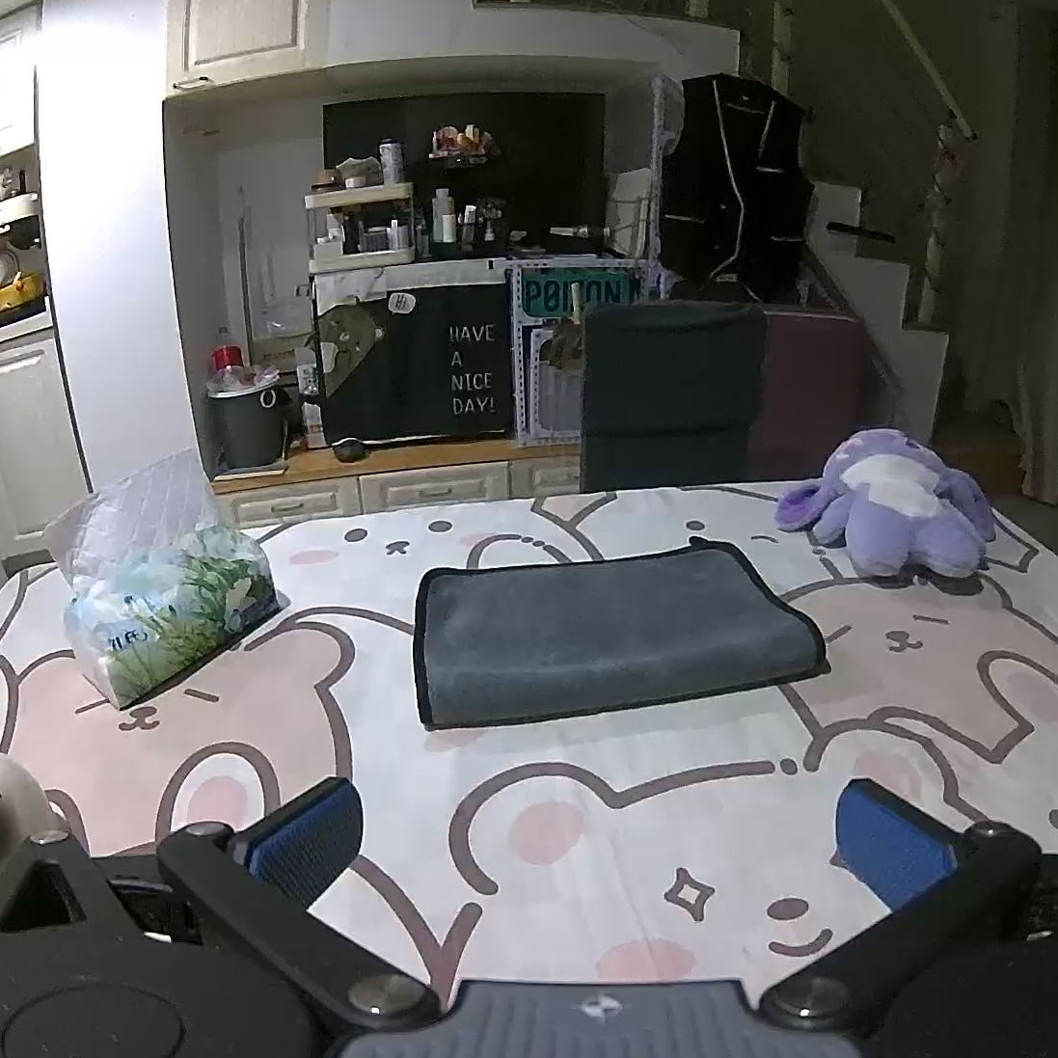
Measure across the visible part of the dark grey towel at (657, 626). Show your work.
Actual size ≈ 30.2 cm
Opposite edges: (413, 654), (798, 610)
Apparent size = √((798 - 413)² + (654 - 610)²) = 388 px
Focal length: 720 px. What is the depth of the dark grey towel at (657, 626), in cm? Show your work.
Depth = focal length · actual size / apparent size = 720 · 30.2 / 388 = 56.0 cm
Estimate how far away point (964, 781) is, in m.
0.44
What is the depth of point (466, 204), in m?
1.93
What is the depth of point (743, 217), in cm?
190.3
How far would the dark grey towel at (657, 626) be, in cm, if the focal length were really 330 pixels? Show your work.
Depth = focal length · actual size / apparent size = 330 · 30.2 / 388 = 25.7 cm
